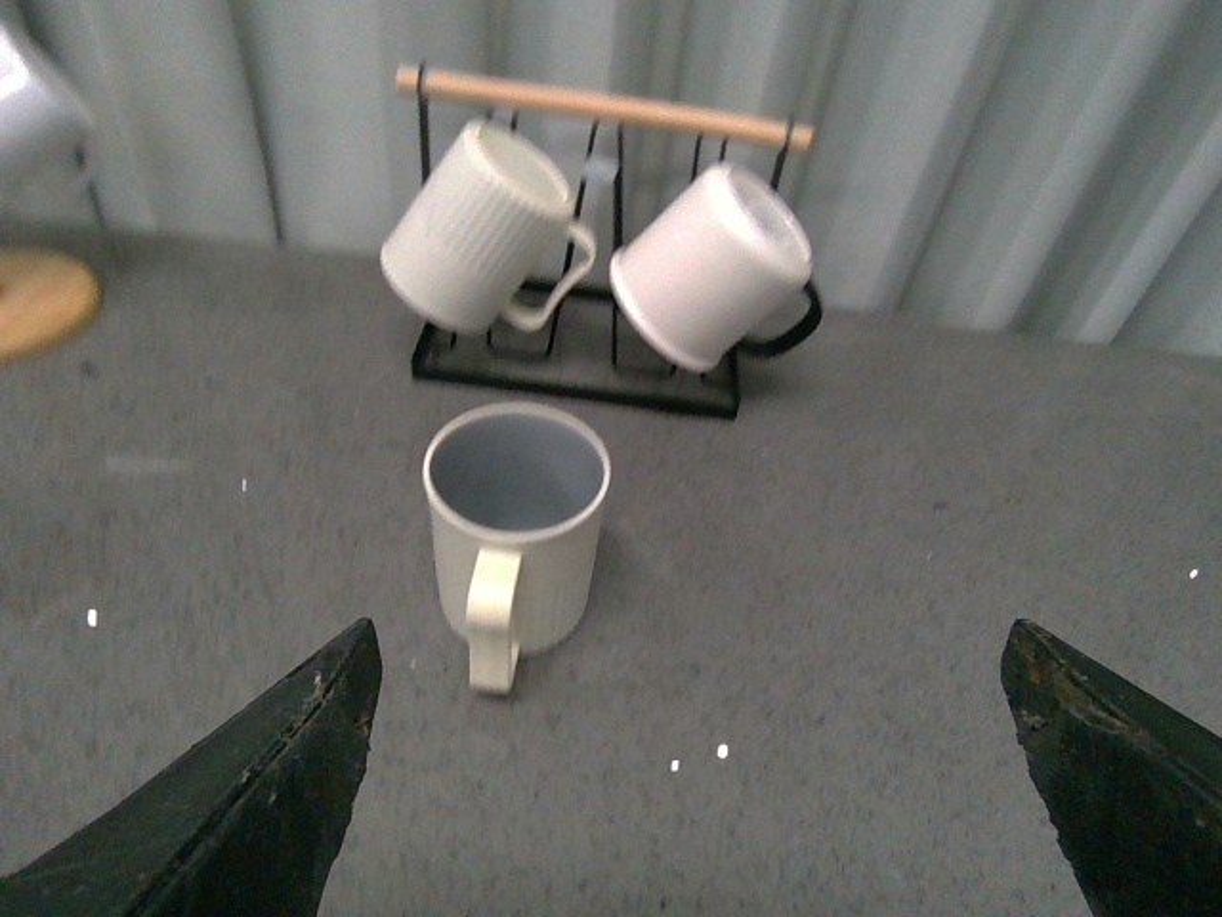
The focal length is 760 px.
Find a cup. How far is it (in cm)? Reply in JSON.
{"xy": [516, 472], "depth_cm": 38.9}
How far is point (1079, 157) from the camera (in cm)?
56.4
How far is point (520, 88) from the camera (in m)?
0.45
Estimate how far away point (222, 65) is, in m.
0.53
